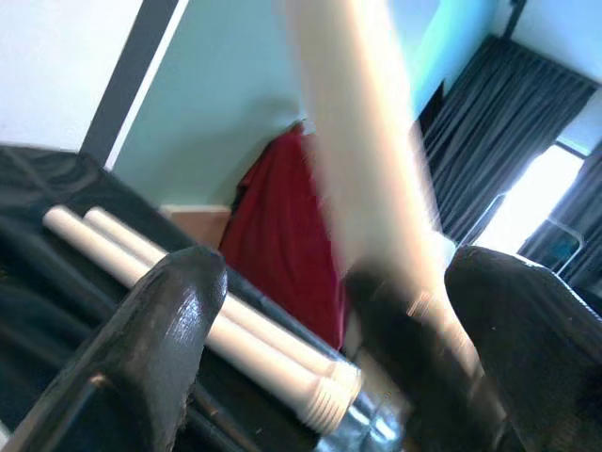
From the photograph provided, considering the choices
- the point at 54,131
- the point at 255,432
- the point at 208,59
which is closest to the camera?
the point at 255,432

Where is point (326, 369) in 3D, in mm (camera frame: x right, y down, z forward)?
(21, 149, 391)

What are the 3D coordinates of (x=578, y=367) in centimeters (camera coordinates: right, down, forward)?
(4.3, 2.3, 6.1)

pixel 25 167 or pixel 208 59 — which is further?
pixel 208 59

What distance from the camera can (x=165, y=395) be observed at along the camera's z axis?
6.5 cm

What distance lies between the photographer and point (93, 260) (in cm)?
37.9

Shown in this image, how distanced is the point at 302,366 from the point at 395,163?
0.887ft

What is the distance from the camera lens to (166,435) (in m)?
0.066

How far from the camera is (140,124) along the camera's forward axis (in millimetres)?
770

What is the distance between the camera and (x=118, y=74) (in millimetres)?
664

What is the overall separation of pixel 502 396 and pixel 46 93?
68.6cm

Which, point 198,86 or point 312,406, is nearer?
point 312,406

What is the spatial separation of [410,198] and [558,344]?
0.343 ft

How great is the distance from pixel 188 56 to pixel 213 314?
0.823m

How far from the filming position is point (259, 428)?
0.322m

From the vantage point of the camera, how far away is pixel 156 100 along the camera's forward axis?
0.775 m

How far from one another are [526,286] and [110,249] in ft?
1.314

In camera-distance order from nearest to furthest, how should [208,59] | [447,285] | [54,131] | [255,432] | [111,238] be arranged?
[447,285], [255,432], [111,238], [54,131], [208,59]

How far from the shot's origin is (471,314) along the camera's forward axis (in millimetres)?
87

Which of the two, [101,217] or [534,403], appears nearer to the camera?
[534,403]

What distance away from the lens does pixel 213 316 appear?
90 mm

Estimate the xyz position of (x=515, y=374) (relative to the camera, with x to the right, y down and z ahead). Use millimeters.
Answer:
(39, 28, 71)

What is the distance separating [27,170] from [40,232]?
0.138 meters
